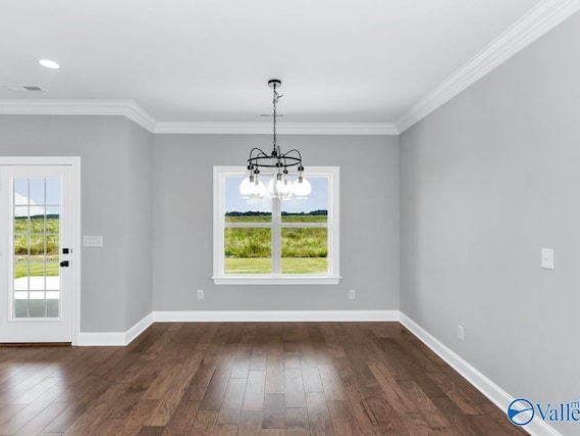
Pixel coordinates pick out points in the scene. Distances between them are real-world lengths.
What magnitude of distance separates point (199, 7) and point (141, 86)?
168 cm

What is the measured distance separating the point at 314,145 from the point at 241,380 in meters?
3.20

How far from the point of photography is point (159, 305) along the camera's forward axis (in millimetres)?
5221

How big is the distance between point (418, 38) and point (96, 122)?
3468 millimetres

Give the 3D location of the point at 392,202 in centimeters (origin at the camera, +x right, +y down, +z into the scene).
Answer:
(143, -21, 536)

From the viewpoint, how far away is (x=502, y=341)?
2894 millimetres

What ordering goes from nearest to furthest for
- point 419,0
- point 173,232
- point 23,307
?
point 419,0 < point 23,307 < point 173,232

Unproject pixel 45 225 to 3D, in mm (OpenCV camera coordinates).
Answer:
(-2743, 81, 4290)

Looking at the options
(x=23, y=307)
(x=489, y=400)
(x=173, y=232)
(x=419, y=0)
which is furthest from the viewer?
(x=173, y=232)

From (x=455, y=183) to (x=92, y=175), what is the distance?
3.85 metres

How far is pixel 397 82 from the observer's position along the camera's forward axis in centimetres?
370

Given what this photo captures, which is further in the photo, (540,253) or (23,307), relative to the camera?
(23,307)

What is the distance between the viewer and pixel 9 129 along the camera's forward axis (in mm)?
4283

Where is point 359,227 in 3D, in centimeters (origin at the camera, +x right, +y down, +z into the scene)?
(96, 13, 533)

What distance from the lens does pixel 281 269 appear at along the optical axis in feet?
17.8

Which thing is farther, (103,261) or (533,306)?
(103,261)

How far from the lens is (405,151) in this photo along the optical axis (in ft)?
16.7

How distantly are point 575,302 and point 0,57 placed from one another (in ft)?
14.5

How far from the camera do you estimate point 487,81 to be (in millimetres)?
3074

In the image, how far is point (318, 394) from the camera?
10.1ft

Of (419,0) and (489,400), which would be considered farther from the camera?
(489,400)

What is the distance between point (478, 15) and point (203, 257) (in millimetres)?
4092

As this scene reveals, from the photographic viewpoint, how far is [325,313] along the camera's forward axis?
17.4 ft
